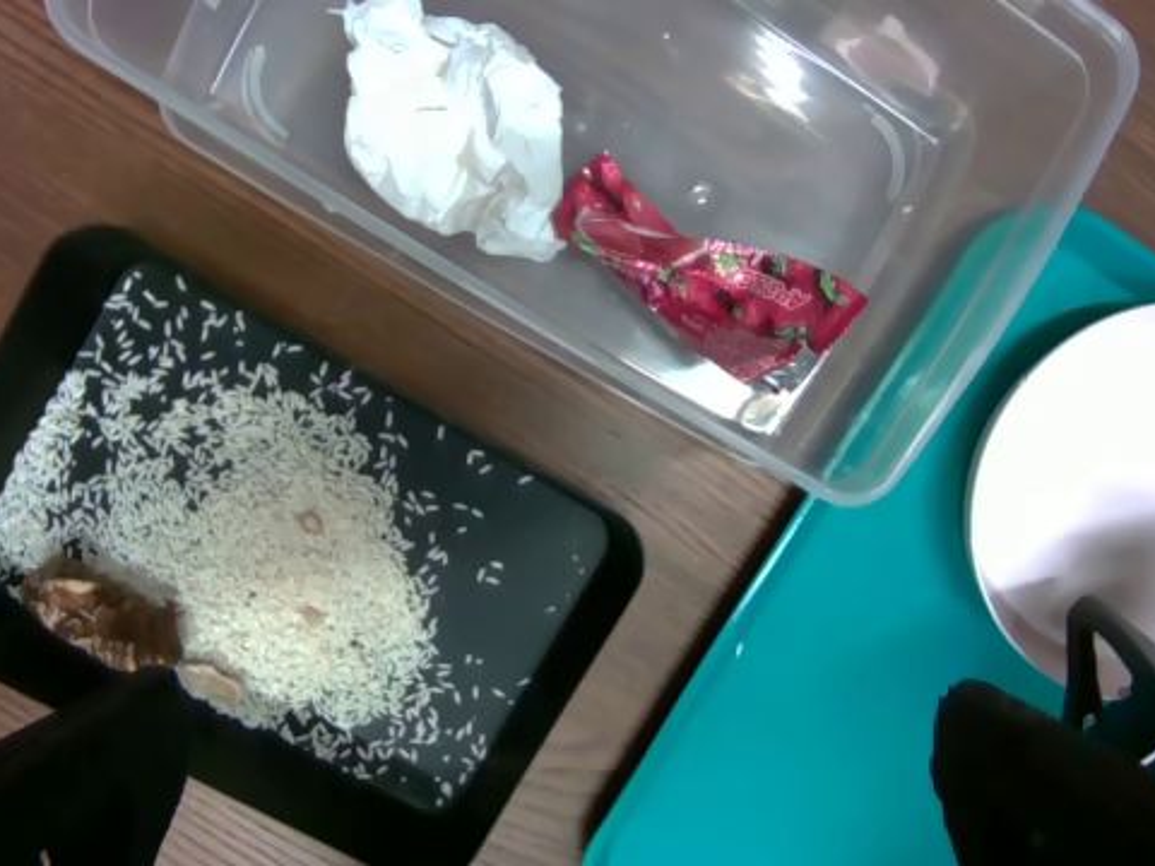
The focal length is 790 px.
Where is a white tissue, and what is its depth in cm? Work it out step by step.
Location: (436, 121)
Edges: (345, 133), (561, 129)
Span in the image = sqrt((561 - 345)**2 + (133 - 129)**2) = 216 px
Physical span ~ 8.5 cm
Distance = focal length * physical span / span in the image = 790 * 8.5 / 216 = 31.1 cm
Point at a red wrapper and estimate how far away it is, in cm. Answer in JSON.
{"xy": [720, 275], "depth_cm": 31.6}
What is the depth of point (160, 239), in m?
0.339
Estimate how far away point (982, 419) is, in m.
0.369
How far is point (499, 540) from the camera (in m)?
0.360
